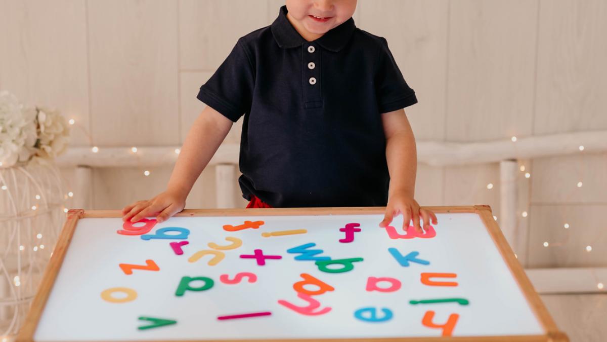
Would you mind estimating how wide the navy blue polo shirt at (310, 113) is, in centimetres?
31
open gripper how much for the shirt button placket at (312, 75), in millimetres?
25
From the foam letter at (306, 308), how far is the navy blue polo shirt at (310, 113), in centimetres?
40
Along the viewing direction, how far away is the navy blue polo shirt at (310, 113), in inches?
62
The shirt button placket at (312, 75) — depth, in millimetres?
1563
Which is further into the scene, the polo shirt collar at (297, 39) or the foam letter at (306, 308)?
polo shirt collar
